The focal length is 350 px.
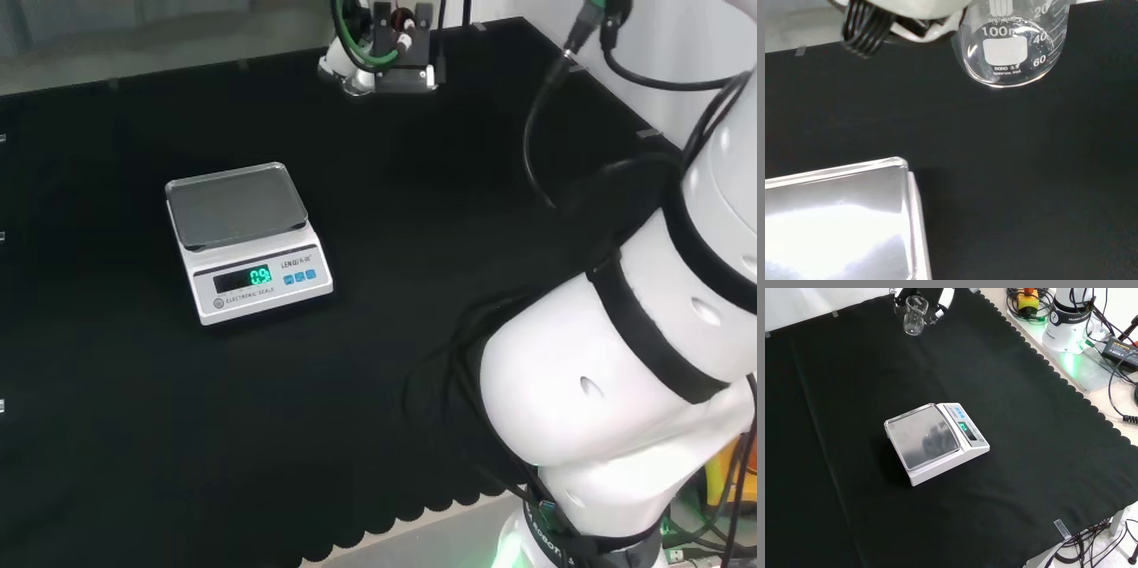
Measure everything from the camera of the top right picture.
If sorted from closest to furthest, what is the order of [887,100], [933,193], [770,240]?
[770,240]
[933,193]
[887,100]

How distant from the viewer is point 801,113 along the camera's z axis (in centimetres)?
56.2

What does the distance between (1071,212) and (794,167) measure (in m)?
0.352

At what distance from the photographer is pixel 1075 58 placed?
613 millimetres

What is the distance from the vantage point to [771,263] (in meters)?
0.336

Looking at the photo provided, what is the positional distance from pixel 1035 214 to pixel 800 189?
263 mm

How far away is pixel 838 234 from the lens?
1.156ft

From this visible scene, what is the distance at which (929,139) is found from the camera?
1.634 feet

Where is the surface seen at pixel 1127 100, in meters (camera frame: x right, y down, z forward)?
(0.252, -0.058, 0.522)

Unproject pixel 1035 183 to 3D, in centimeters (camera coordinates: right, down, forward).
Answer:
(9.9, 5.2, 42.8)

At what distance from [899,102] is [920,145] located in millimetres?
108

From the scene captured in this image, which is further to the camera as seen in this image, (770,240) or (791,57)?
(791,57)

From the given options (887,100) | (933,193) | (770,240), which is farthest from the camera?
(887,100)

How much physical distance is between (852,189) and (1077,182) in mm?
259

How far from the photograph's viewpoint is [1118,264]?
13.89 inches

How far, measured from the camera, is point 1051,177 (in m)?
0.433

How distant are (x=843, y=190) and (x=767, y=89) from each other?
0.335m

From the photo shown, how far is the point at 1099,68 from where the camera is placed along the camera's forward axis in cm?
58.3

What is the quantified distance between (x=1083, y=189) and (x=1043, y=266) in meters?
0.109

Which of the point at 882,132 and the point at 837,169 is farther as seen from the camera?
the point at 882,132

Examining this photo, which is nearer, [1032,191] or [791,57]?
[1032,191]

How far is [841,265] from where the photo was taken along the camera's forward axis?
1.077 ft

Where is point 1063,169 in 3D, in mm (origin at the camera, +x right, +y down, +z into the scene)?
(136, 36, 440)
